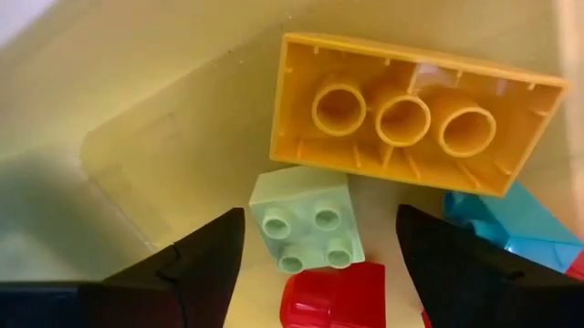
To make 'the red block at [333, 299] is ___ the camera than the orange block at [396, 113]' true, which would you put in the blank, closer to or farther from? Answer in JSON.
Answer: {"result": "farther from"}
Suppose someone insists the orange block at [396, 113] is not closer to the camera than the red block at [333, 299]. Are they wrong or right? Answer in JSON.
Answer: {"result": "wrong"}
Would shoving the orange block at [396, 113] leftward bring it closer to the middle of the picture? Answer in JSON.
Answer: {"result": "yes"}
Scanning the photo from the right edge inward, does the orange block at [396, 113] show up earlier than the pale green block at [301, 206]? Answer in JSON.
Answer: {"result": "yes"}
